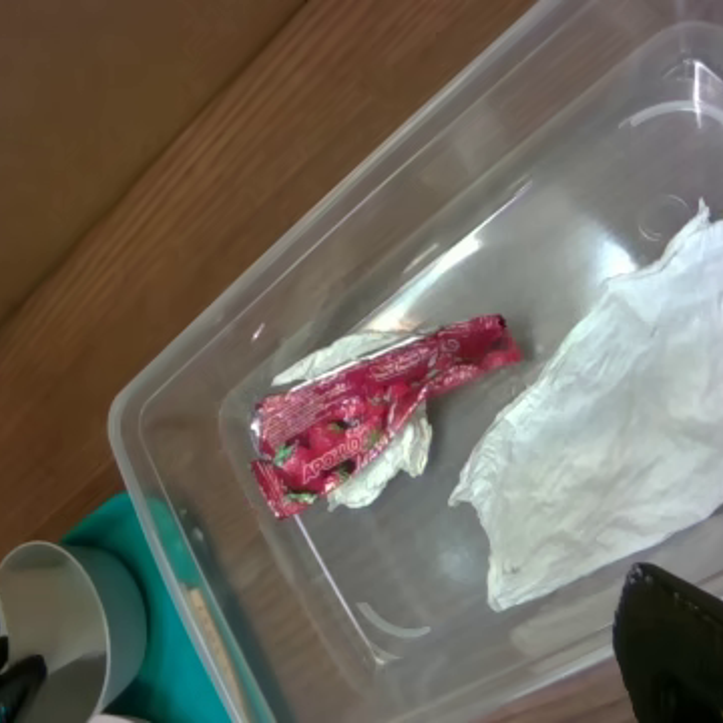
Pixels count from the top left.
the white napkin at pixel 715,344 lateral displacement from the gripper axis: Right by 17cm.
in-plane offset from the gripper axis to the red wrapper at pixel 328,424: Right by 1cm, then down by 9cm.
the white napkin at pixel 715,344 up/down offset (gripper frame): Down by 3cm.
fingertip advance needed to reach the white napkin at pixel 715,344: 17cm.
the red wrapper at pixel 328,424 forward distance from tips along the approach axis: 20cm.
